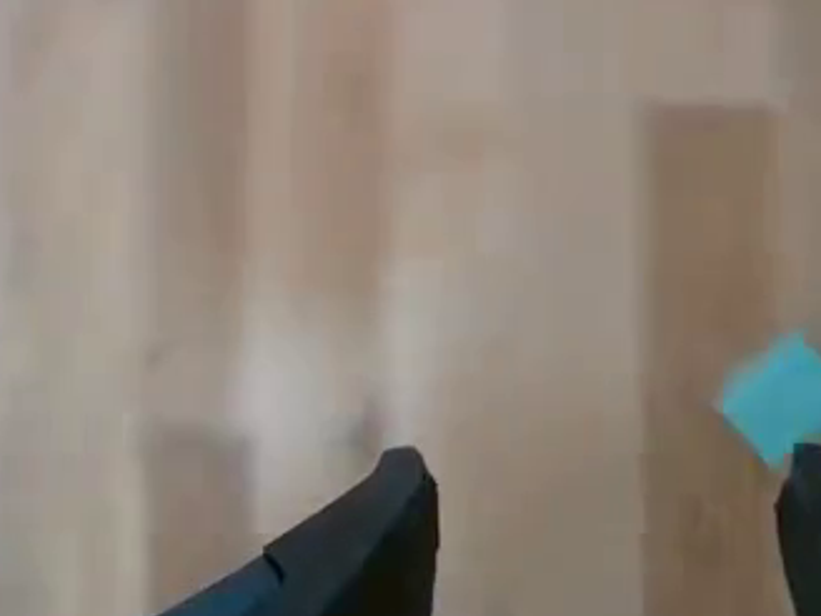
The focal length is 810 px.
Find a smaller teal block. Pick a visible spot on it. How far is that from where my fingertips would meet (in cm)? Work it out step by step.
Where the fingertips would meet: at (606, 494), depth ~ 11.0 cm
Smaller teal block: at (782, 401), depth ~ 27.3 cm
Forward = object depth - fingertip depth = 27.3 - 11.0 = 16.3 cm
Right of the fingertips ~ 7.4 cm
Down from the fingertips ~ -0.2 cm
Total distance = sqrt(forward**2 + right**2 + down**2) = sqrt(16.3**2 + 7.4**2 + (-0.2)**2) = 17.9 cm
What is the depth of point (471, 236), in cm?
28.3
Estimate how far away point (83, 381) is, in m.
0.274
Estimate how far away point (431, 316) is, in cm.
28.1
